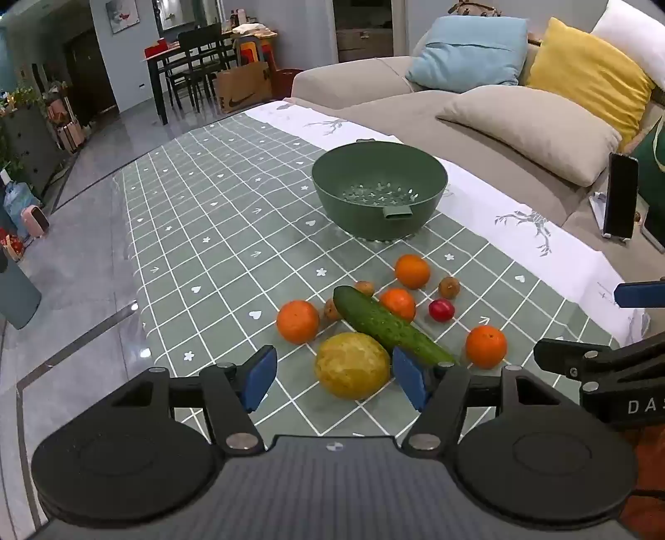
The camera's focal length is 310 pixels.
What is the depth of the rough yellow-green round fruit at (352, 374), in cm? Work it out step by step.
Real span: about 6.0 cm
Edges: (352, 332), (352, 399)
Span in the image = 399 - 332 = 67 px
Depth = focal length * real span / span in the image = 310 * 6.0 / 67 = 27.8 cm
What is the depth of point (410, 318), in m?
0.318
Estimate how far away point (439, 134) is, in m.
0.663
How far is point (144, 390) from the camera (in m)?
0.076
